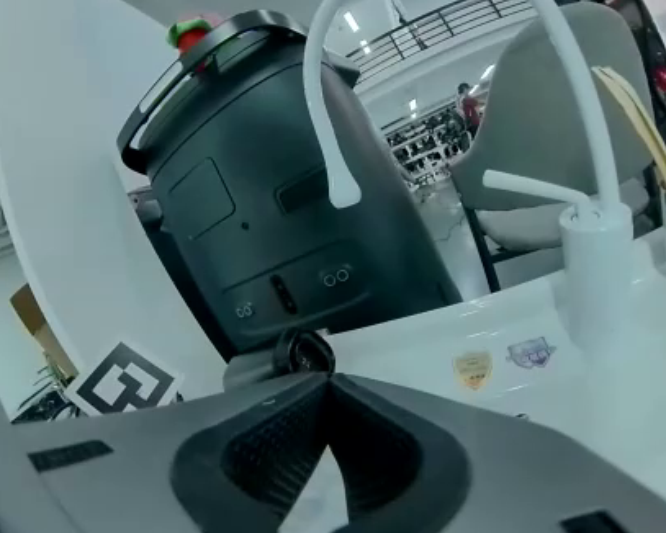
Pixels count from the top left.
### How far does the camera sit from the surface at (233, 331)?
around 57.4cm

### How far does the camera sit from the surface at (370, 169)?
around 40.1cm

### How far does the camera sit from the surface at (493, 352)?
around 21.2cm

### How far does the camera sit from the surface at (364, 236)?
around 41.9cm

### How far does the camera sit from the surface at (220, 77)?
around 36.6cm

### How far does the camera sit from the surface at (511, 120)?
around 28.6cm

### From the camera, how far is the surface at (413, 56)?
around 423.2cm

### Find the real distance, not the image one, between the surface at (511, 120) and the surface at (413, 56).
around 610.7cm

